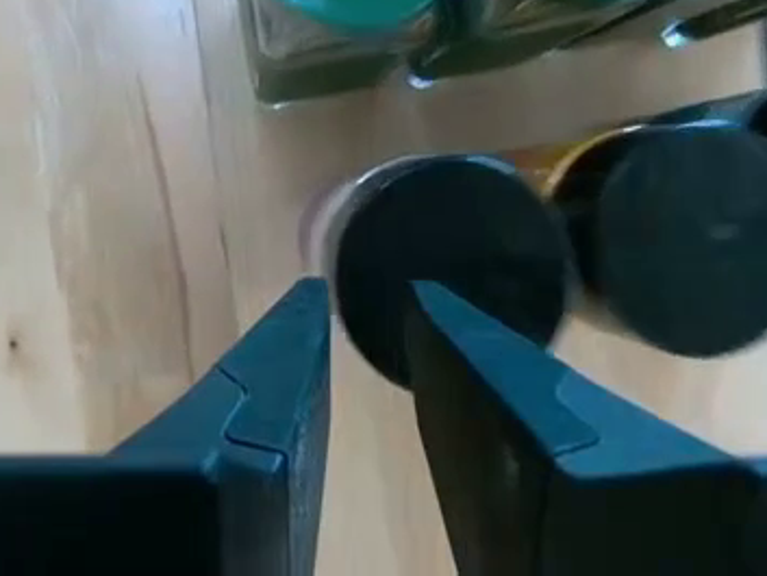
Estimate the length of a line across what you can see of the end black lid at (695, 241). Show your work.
Real size ≈ 4.3 cm
Edges: (695, 124), (695, 355)
Apparent size = 355 − 124 = 231 px
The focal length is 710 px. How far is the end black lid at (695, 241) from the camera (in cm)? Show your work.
Distance from the camera = focal length × real size ÷ apparent size = 710 × 4.3 ÷ 231 = 13.2 cm
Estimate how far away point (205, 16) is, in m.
0.277
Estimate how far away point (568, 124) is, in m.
0.242
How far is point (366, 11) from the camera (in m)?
0.129
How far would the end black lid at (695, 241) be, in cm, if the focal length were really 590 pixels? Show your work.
Distance from the camera = focal length × real size ÷ apparent size = 590 × 4.3 ÷ 231 = 11.0 cm
